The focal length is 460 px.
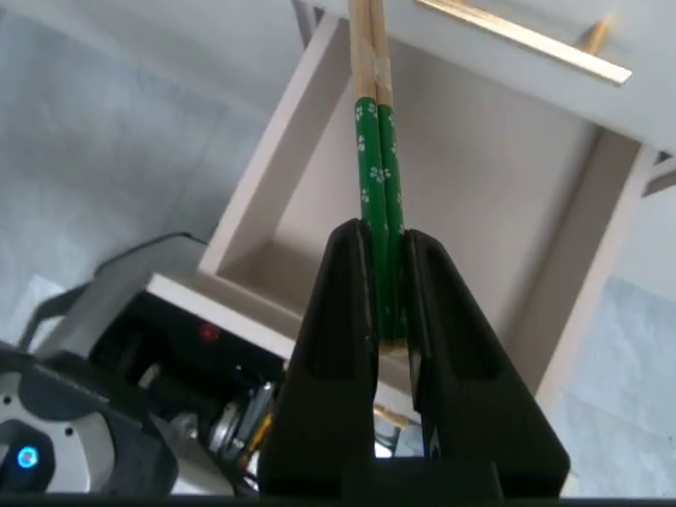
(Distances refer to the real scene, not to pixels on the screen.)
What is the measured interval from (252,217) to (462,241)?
26.1cm

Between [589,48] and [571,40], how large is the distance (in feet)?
0.05

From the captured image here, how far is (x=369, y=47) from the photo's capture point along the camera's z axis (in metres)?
0.15

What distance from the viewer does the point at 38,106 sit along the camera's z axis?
1.04 metres

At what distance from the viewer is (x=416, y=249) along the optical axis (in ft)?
0.39

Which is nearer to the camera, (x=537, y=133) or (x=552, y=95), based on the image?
(x=552, y=95)

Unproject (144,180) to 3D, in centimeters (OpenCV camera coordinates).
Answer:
(-42.0, -15.8, 100.9)

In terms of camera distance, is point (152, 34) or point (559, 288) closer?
point (559, 288)

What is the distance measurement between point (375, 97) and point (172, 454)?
357mm

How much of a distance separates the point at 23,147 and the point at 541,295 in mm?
1117

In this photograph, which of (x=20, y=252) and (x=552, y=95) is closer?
(x=552, y=95)

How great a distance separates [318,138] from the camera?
1.930ft

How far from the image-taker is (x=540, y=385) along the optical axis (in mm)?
420

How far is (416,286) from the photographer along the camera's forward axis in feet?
0.35

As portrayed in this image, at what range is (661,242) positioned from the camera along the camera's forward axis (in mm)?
603

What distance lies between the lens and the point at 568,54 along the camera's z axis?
0.31 metres

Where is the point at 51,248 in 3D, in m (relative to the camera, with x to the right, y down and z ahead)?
(-0.642, -0.011, 1.043)

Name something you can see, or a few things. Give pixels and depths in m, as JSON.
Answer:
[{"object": "open drawer", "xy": [466, 211], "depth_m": 0.574}, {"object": "chopsticks", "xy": [375, 155], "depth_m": 0.138}]
